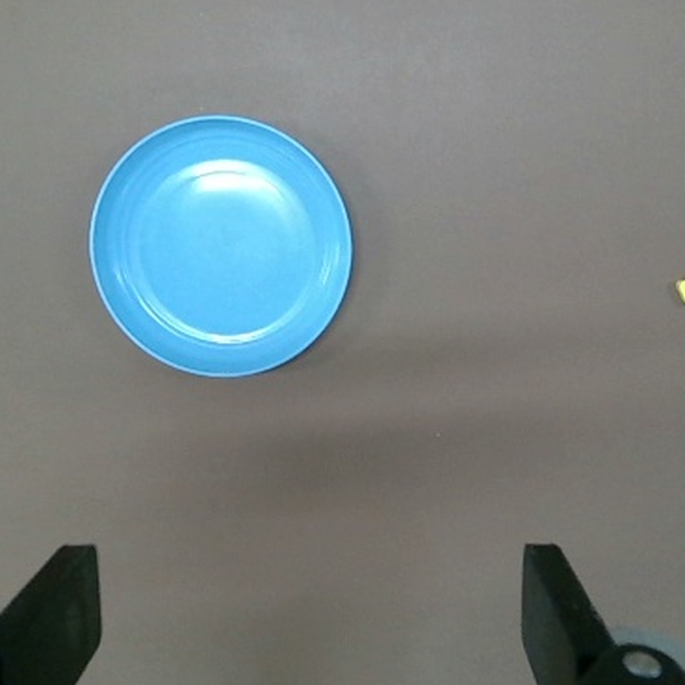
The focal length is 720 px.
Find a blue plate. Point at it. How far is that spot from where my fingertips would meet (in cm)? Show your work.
Where the fingertips would meet: pixel (313, 560), depth ~ 16.4 cm
Blue plate: pixel (218, 234), depth ~ 56.0 cm
Forward = object depth - fingertip depth = 56.0 - 16.4 = 39.6 cm
Right of the fingertips ~ -9.9 cm
Down from the fingertips ~ -10.4 cm
Distance = sqrt(forward**2 + right**2 + down**2) = sqrt(39.6**2 + (-9.9)**2 + (-10.4)**2) = 42.1 cm
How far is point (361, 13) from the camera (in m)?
0.54
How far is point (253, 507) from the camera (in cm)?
59.6
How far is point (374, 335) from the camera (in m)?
0.58
